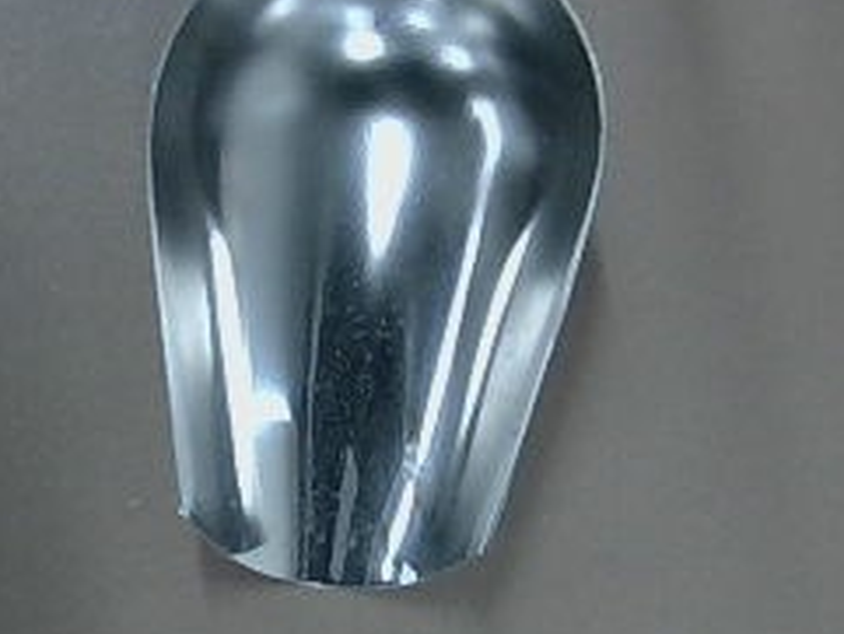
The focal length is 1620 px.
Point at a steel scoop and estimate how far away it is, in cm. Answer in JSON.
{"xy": [372, 281], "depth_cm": 35.3}
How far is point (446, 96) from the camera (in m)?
0.347
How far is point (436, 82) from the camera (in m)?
0.346
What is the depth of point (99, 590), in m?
0.380
